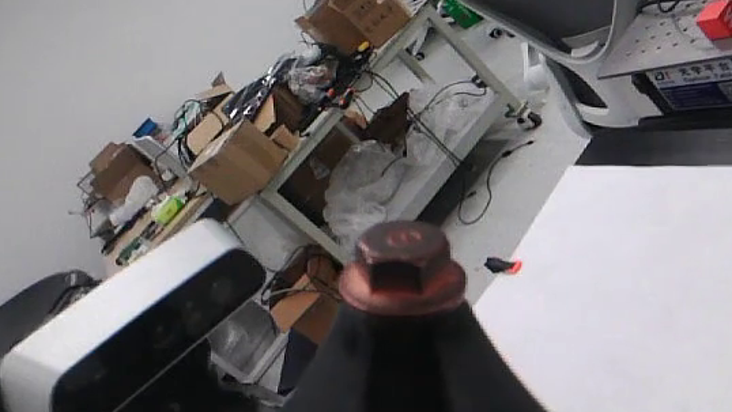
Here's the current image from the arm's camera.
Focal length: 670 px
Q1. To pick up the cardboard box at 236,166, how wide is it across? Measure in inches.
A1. Approximately 9 inches

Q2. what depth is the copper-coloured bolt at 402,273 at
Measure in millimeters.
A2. Approximately 100 millimeters

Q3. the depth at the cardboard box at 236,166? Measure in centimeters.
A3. Approximately 224 centimeters

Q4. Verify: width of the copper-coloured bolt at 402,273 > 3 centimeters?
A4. No

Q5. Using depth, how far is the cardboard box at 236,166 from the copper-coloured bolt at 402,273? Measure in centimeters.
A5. Approximately 221 centimeters

